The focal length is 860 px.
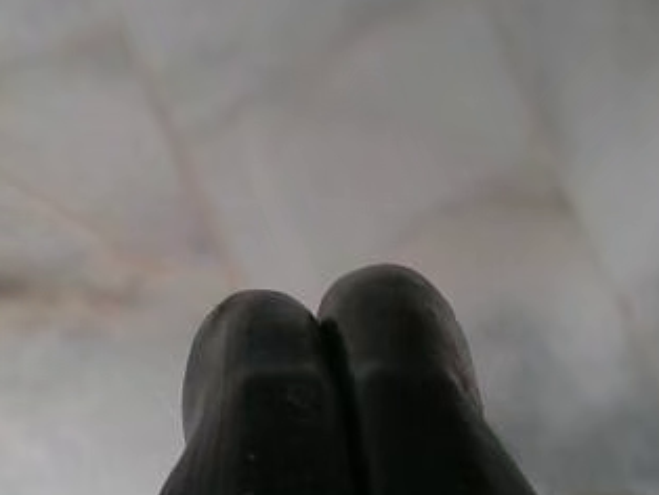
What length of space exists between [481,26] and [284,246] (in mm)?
231

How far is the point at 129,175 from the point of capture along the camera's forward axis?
67.4 centimetres

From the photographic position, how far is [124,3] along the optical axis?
2.282ft

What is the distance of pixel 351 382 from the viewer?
0.075 metres

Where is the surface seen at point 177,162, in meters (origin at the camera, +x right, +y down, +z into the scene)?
(-0.121, -0.067, 0.676)

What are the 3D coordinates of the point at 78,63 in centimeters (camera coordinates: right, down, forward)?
(-20.5, -14.9, 68.9)

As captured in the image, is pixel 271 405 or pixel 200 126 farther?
pixel 200 126

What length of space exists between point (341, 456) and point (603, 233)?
64.1cm

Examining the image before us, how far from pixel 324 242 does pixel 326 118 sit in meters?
0.098

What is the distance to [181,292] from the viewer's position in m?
0.665

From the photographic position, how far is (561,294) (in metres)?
0.667

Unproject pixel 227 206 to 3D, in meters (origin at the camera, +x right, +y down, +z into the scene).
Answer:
(-0.081, -0.032, 0.673)

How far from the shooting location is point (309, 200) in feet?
2.211

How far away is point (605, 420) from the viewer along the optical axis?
0.659 metres

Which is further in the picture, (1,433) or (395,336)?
(1,433)

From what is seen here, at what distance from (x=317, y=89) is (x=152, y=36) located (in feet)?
0.464

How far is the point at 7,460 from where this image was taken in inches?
25.64

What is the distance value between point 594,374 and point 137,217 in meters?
0.373

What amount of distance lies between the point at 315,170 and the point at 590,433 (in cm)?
29.0

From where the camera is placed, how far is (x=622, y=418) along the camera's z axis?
0.659 metres
